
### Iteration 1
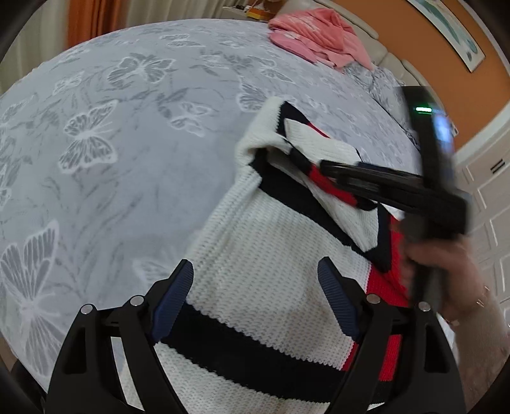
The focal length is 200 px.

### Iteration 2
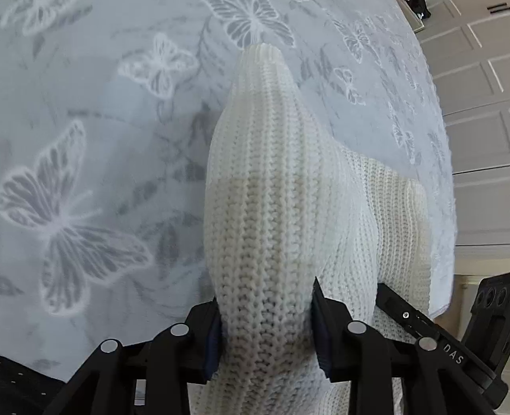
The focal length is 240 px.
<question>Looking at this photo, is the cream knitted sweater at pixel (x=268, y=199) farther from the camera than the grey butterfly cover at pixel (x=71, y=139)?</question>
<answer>no</answer>
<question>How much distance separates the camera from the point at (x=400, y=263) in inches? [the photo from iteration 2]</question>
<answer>The point at (x=400, y=263) is at a depth of 7.5 in.</answer>
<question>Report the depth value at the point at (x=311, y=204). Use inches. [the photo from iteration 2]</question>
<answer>Judging by eye, the point at (x=311, y=204) is 4.0 in from the camera.</answer>
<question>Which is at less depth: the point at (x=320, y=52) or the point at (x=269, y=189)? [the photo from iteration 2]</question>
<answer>From the camera's viewpoint, the closer of the point at (x=320, y=52) and the point at (x=269, y=189) is the point at (x=269, y=189).</answer>
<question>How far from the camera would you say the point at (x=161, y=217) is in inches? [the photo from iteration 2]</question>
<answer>The point at (x=161, y=217) is at a depth of 6.9 in.</answer>
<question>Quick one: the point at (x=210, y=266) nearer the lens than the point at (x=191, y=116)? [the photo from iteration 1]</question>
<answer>yes</answer>
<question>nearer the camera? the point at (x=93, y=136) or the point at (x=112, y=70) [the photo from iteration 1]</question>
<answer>In the comparison between the point at (x=93, y=136) and the point at (x=112, y=70), the closer to the camera is the point at (x=93, y=136).</answer>
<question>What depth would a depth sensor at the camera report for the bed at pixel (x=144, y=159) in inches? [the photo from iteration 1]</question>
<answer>Along the camera's viewing axis, the bed at pixel (x=144, y=159) is 7.3 in out.</answer>
